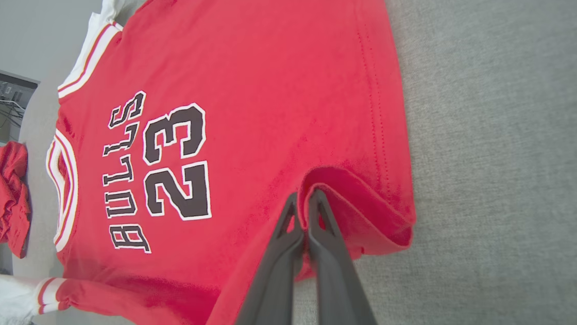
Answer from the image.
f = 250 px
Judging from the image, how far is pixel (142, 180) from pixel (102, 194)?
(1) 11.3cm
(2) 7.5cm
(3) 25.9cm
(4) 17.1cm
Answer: (2)
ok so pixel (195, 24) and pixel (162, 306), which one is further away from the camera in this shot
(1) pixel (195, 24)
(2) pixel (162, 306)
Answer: (1)
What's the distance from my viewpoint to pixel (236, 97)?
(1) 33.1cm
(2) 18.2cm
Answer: (2)
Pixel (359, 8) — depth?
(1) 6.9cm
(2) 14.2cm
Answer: (2)
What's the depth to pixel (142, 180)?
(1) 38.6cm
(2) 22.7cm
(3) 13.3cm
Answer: (2)
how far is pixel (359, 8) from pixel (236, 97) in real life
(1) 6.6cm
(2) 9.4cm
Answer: (2)
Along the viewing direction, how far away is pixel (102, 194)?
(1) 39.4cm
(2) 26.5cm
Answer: (2)
